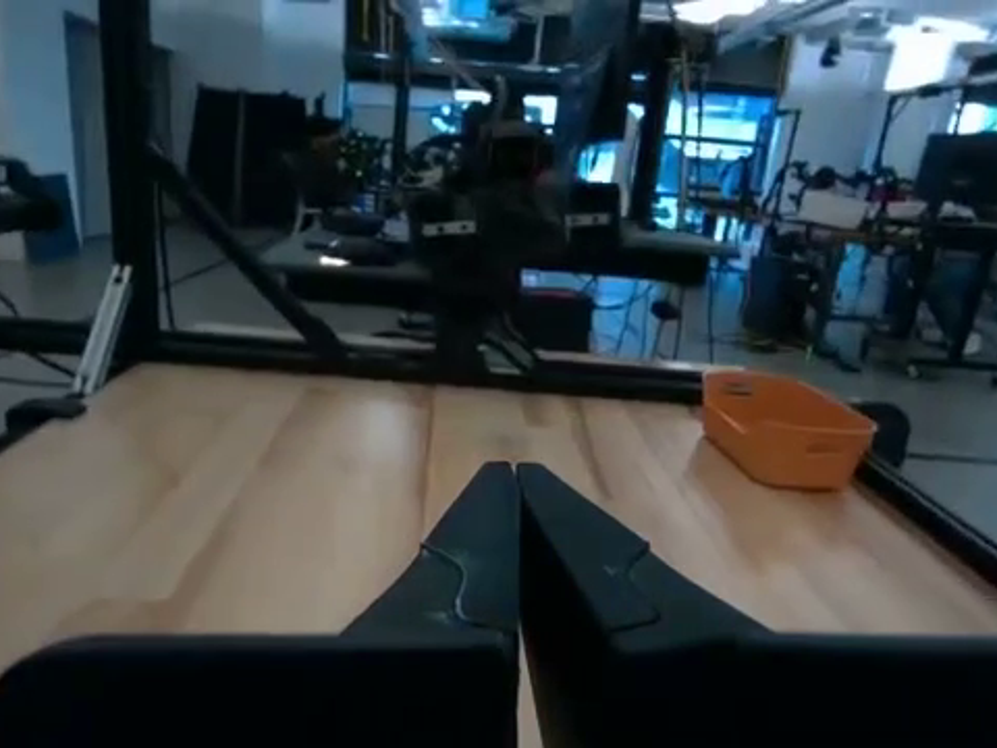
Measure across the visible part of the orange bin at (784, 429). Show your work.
Actual size ~ 14.6 cm
Edge pixels: (705, 399), (857, 466)
Apparent size = sqrt((857 - 705)**2 + (466 - 399)**2) = 166 px
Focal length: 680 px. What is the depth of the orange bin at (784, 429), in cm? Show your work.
Distance = focal length * actual size / apparent size = 680 * 14.6 / 166 = 59.8 cm
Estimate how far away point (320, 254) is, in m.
1.13
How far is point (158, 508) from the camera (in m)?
0.46
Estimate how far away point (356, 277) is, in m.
1.04
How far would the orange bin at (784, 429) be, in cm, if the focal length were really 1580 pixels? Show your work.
Distance = focal length * actual size / apparent size = 1580 * 14.6 / 166 = 139.0 cm
